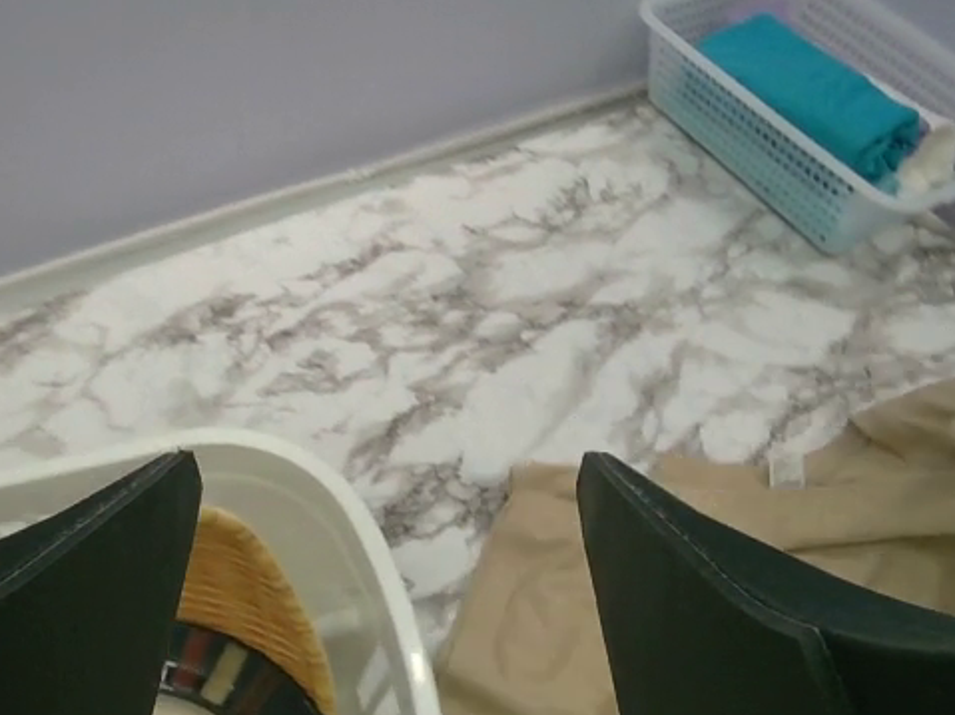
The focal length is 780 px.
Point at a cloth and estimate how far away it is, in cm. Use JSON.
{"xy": [828, 98], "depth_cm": 68.5}
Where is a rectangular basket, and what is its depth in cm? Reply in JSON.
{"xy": [800, 182], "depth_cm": 71.8}
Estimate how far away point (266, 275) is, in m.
0.678
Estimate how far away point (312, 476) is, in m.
0.393
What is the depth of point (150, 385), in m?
0.605
